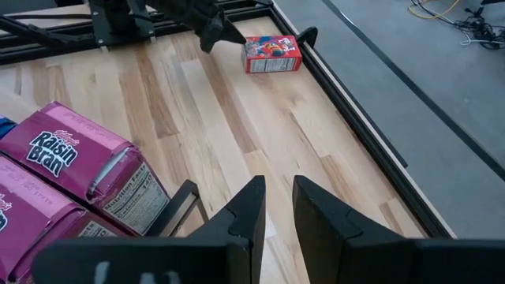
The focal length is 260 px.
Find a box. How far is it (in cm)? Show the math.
Location: (271, 52)
Edges: (242, 55), (299, 52)
Span in the image = √((299 − 242)² + (55 − 52)²) = 57 px
Actual span ≈ 12.7 cm
Distance = focal length × actual span / span in the image = 260 × 12.7 / 57 = 57.9 cm
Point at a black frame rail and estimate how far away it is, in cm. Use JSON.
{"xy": [20, 50], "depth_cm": 52.8}
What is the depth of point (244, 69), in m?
0.584
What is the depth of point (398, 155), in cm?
47.4
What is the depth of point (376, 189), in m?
0.449
